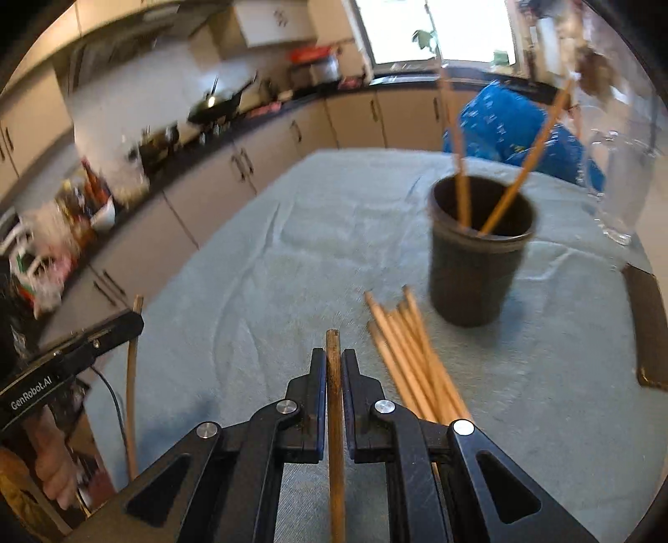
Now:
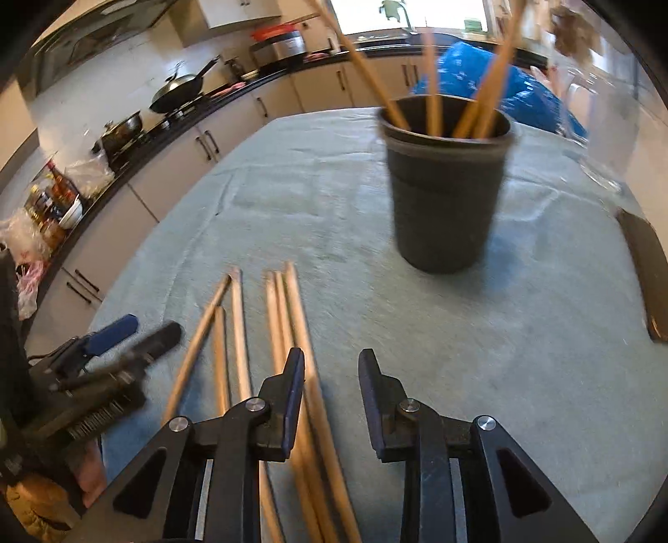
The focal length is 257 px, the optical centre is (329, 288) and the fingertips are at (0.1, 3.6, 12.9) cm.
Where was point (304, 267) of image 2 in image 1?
[351, 312]
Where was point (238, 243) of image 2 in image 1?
[289, 280]
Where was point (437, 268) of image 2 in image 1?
[462, 323]
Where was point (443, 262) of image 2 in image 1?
[468, 318]
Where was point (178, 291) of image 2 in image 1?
[229, 320]
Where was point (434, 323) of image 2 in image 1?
[455, 367]
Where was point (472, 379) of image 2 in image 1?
[480, 413]
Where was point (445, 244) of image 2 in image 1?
[473, 305]
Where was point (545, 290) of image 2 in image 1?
[549, 343]
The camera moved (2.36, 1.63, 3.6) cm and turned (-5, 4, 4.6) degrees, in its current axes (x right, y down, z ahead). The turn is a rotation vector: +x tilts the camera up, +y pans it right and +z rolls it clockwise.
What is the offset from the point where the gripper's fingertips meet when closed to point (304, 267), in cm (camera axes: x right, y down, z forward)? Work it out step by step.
In image 1: (351, 312)
Lens distortion: small
Without the rotation = (351, 312) rotated by (5, -4, -4.6) degrees = (334, 288)
Shift in x = 334 - 304 = 30 px
Pixels from centre = 334 - 329 = 5 px
Depth = (focal length * move right - pixels from centre * move ahead) / shift = (257 * 2.36 - 5 * 3.6) / 30 = (606.52 - 18) / 30 = 588.52 / 30 = 19.6 cm
Right of the camera = (x - centre x) * depth / focal length = (304 - 329) * 19.6 / 257 = -1.9 cm
Down from the camera = (y - centre y) * depth / focal length = (267 - 288) * 19.6 / 257 = -1.6 cm
Offset = (right, down, depth) - fingertips = (-1.9, -1.6, 19.6) - (0.1, 3.6, 12.9) = (-2.0, -5.2, 6.7) cm
Between the fingers? no
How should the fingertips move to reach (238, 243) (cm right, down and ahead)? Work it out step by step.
In image 1: (289, 280)
Lens distortion: too large to triangulate
Estimated depth ≈ 23.7 cm
Right of the camera ≈ -8.9 cm
Down from the camera ≈ -4.4 cm
Offset = (right, down, depth) - fingertips = (-8.9, -4.4, 23.7) - (0.1, 3.6, 12.9) = (-9.0, -8.0, 10.8) cm
Between the fingers? no
